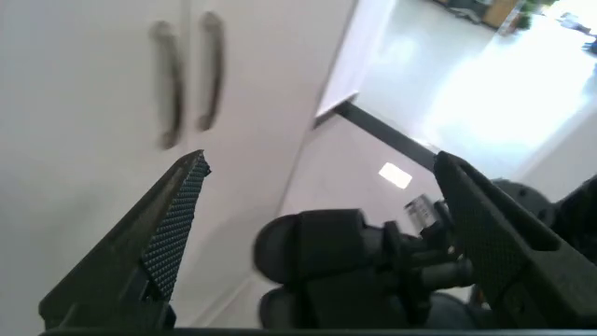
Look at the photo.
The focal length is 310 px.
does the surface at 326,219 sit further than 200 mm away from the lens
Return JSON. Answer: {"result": true}
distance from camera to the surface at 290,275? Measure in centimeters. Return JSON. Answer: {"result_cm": 32.5}
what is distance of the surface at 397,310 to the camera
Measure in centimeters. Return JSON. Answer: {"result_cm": 27.8}
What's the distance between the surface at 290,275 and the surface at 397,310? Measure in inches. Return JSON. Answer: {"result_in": 4.4}
